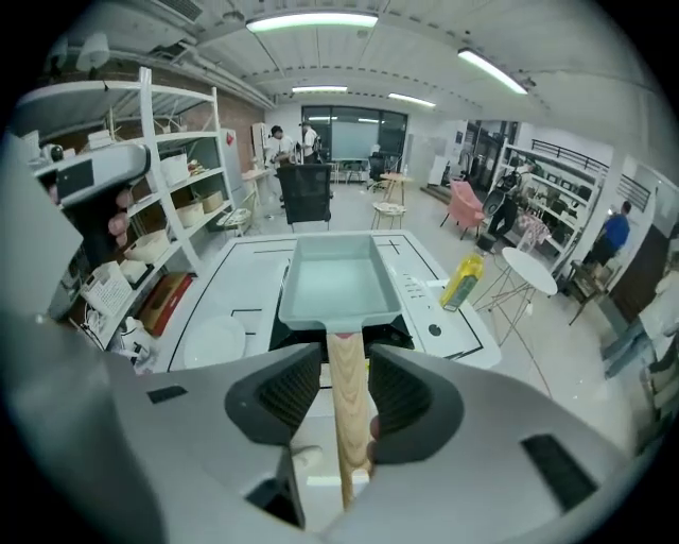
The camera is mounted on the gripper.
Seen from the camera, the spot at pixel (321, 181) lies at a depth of 1.408 meters.
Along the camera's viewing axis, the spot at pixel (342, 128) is 4.328 meters out.
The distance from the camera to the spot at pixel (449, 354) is 0.196 meters.
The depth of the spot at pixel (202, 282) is 0.410 meters.
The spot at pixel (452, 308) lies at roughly 0.333 meters from the camera.
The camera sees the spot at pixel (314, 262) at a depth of 0.322 meters.
